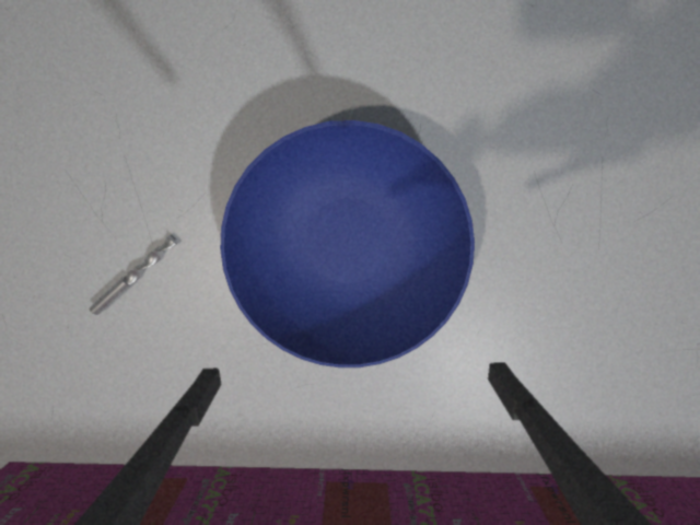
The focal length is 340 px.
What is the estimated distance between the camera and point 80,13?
0.857 ft

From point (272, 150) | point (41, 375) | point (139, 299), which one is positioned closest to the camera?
point (272, 150)

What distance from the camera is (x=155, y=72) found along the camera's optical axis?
27.1cm

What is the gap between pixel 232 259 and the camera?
263 millimetres

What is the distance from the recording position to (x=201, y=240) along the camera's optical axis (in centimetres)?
30.7

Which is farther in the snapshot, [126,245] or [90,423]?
[90,423]

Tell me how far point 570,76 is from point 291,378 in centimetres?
35.8

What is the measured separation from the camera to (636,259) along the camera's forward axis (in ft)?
0.993

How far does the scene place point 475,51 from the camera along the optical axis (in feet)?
0.860

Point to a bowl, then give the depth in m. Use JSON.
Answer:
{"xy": [347, 244], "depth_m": 0.301}

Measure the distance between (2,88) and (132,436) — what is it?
1.132 feet

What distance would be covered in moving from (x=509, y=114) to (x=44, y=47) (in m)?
0.371

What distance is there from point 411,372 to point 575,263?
0.181 meters

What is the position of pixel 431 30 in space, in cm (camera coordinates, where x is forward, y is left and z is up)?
(25.9, -6.2, 17.6)

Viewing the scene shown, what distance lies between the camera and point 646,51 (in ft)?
0.851

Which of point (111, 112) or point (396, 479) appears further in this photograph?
point (396, 479)

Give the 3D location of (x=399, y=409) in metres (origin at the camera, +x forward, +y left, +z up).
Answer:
(0.350, -0.051, -0.151)

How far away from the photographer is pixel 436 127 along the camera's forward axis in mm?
277
